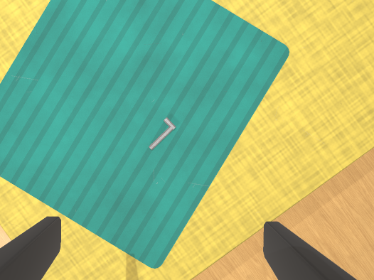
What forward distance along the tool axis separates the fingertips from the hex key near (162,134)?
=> approx. 18.5cm
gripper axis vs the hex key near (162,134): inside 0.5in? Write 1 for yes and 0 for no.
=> 0
